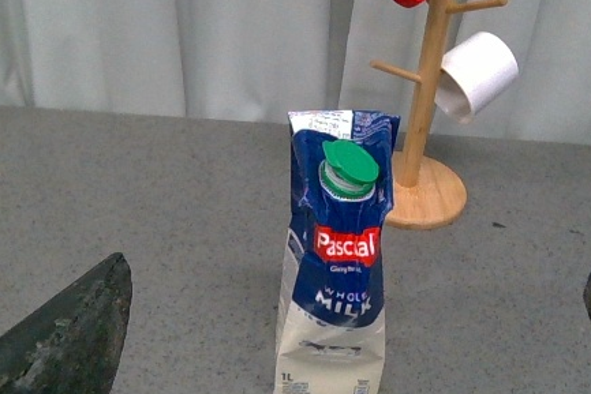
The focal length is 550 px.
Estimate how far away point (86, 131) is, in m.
0.679
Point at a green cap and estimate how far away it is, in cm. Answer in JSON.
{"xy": [348, 172], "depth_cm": 28.7}
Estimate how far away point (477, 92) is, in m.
0.516
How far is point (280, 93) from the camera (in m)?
0.699
